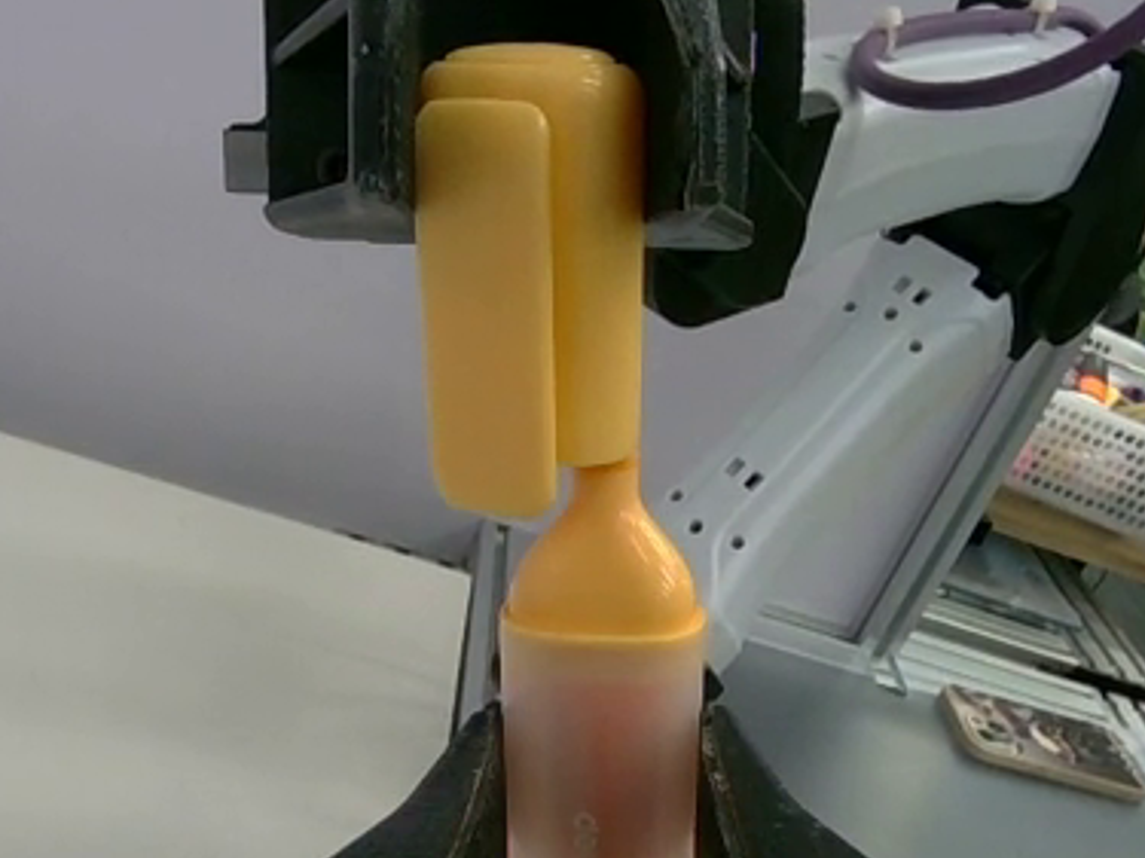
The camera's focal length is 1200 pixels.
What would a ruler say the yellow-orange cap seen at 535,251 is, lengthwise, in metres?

My estimate is 0.044 m.

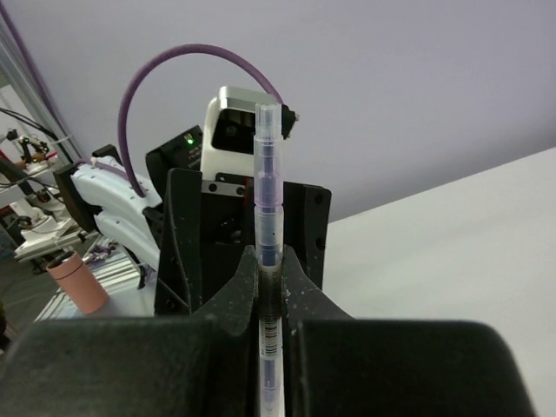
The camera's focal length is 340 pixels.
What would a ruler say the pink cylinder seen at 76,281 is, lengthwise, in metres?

My estimate is 0.144 m.

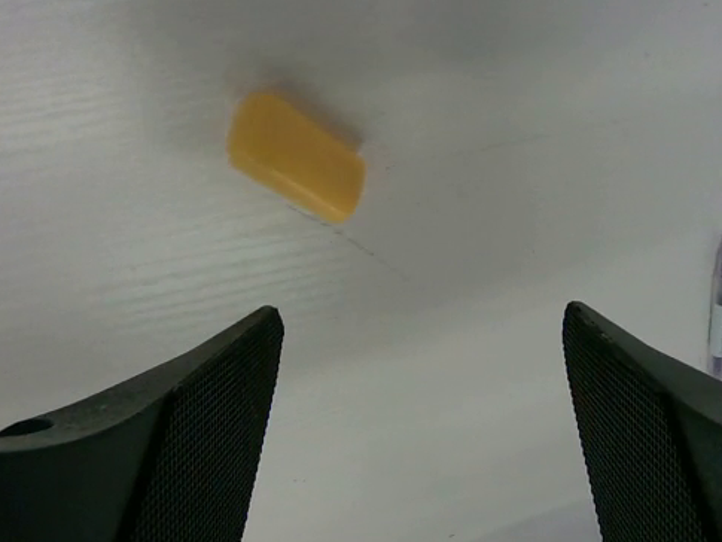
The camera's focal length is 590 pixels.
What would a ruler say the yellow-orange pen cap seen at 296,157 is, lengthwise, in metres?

My estimate is 0.041 m.

